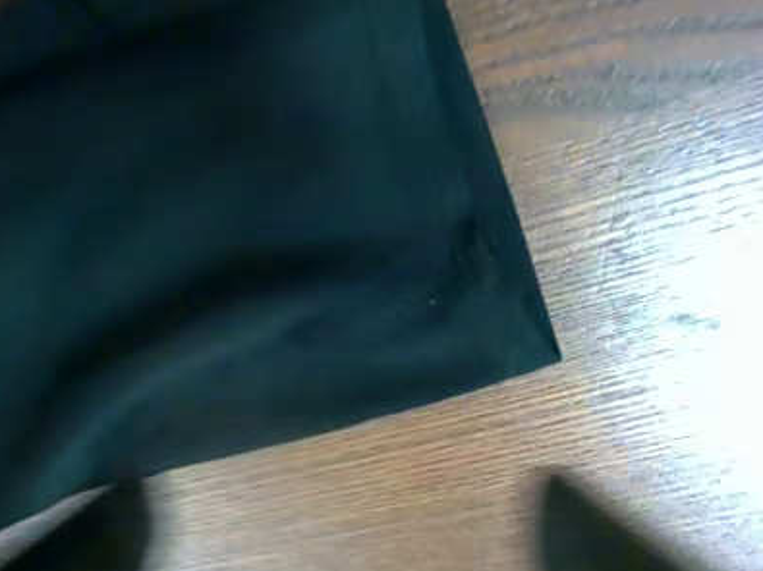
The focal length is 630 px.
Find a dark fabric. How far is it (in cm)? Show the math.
Pixel: (128, 247)
Endpoints: (2, 12), (143, 473)
Size in the image = sqrt((143 - 2)**2 + (473 - 12)**2) = 482 px
Real size ~ 13.1 cm
Depth = focal length * real size / size in the image = 630 * 13.1 / 482 = 17.1 cm
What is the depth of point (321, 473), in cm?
18.9
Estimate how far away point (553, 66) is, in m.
0.138
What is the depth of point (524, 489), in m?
0.184
